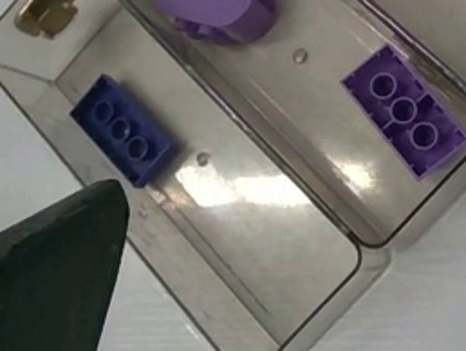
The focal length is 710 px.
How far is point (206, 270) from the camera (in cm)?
37.2
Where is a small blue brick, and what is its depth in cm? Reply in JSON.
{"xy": [109, 114], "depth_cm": 39.9}
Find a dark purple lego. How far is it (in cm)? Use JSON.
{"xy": [398, 102], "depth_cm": 35.0}
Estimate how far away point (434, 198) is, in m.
0.310
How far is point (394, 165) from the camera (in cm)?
36.3
